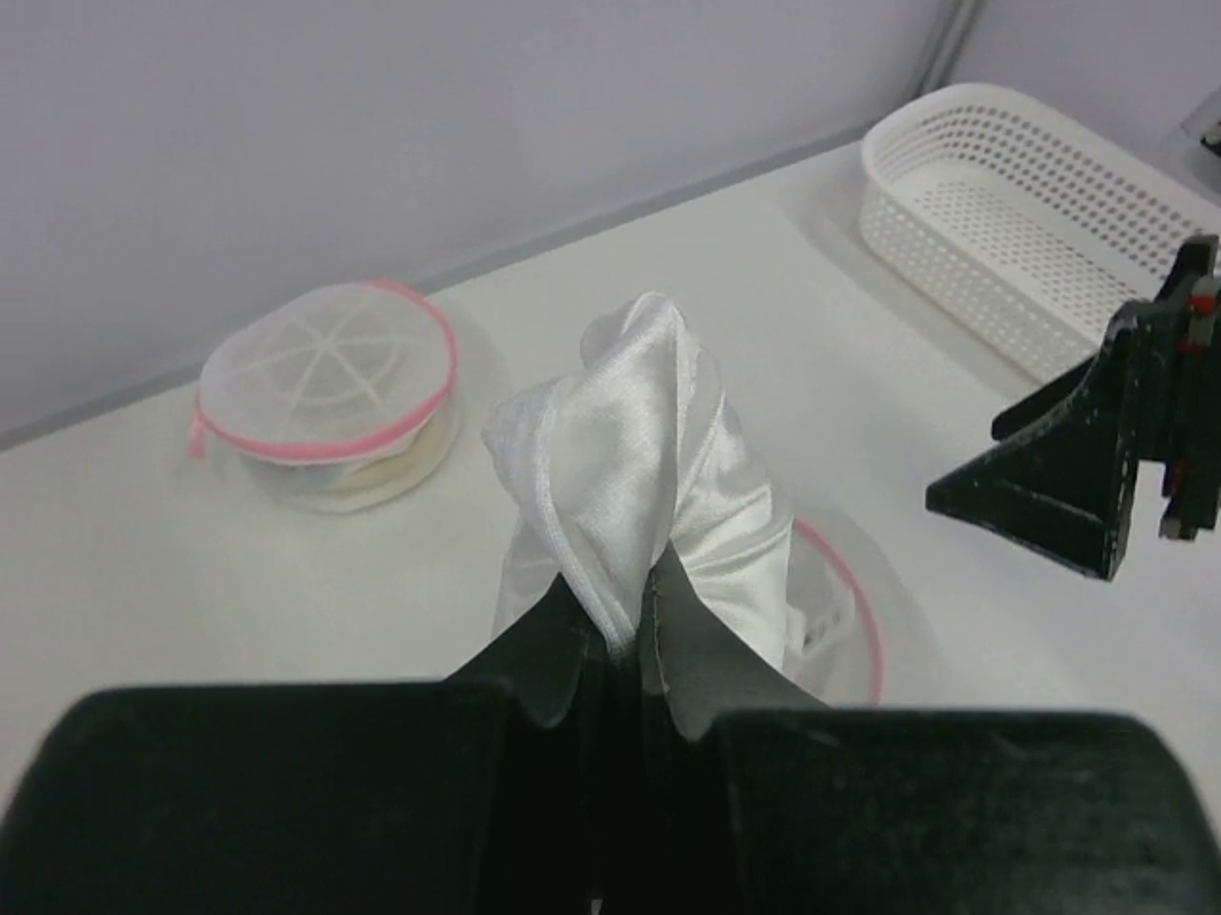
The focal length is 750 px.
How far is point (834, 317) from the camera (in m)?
0.671
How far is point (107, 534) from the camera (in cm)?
51.3
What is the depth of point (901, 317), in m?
0.677
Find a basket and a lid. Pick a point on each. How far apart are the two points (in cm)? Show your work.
Basket: at (1002, 208), depth ≈ 76.5 cm
Lid: at (350, 366), depth ≈ 47.7 cm
Difference in the image plane ≈ 60.3 cm
Depth difference = 76.5 - 47.7 = 28.8 cm
Distance = sqrt(difference in the image plane^2 + depth difference^2) = sqrt(60.3^2 + 28.8^2) = 66.8 cm
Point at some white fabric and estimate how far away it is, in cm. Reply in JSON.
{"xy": [620, 456], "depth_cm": 11.1}
